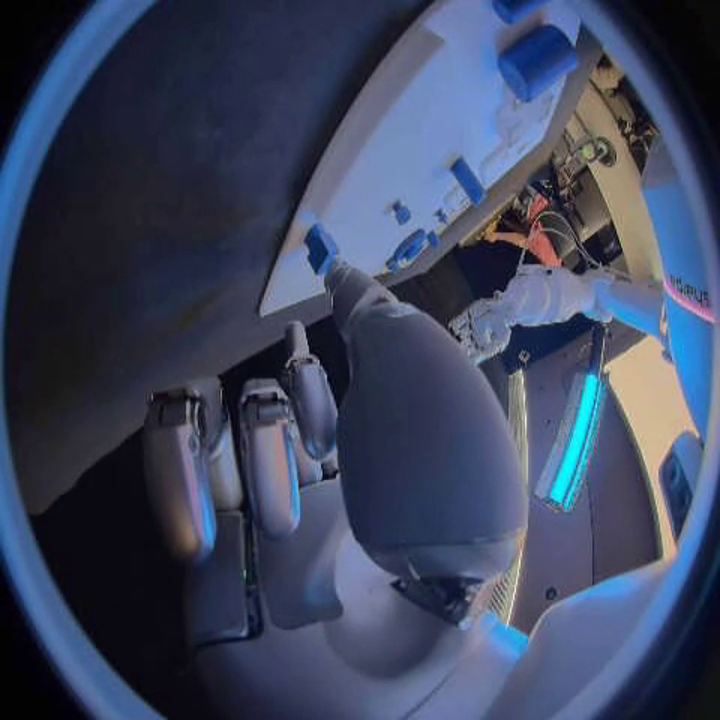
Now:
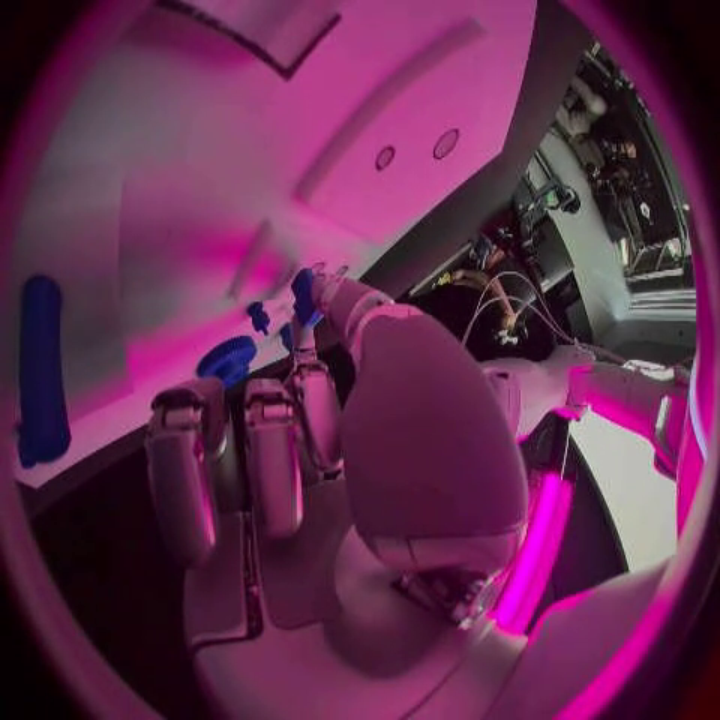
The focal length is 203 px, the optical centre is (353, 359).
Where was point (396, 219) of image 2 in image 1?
[495, 177]
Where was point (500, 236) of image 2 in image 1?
[542, 186]
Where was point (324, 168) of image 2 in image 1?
[491, 160]
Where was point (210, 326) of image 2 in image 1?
[429, 212]
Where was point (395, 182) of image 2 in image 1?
[502, 163]
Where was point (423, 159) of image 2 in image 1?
[513, 155]
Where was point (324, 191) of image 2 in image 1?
[488, 166]
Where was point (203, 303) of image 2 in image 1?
[441, 198]
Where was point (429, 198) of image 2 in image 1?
[508, 167]
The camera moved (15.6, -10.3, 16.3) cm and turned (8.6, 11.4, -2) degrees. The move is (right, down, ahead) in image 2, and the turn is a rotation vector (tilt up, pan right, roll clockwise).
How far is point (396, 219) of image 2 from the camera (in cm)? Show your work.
In image 1: (495, 177)
Lens distortion: too large to triangulate
Depth ≈ 15.5 cm
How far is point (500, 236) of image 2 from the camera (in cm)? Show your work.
In image 1: (542, 186)
Lens distortion: too large to triangulate
Depth ≈ 43.5 cm
